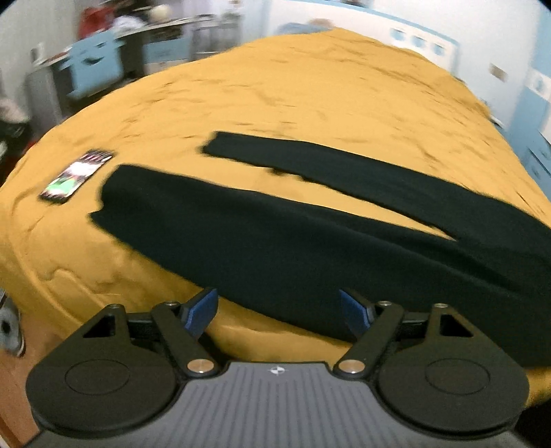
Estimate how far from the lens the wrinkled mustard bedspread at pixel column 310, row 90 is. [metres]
Roughly 0.705 metres
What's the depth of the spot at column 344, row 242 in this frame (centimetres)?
Roughly 23.4 centimetres
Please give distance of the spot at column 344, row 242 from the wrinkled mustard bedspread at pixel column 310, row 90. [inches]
Roughly 25.4 inches
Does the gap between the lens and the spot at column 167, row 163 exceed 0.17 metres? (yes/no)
Yes
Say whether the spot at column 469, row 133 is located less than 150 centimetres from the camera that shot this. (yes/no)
Yes
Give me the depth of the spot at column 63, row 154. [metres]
Roughly 0.379 metres
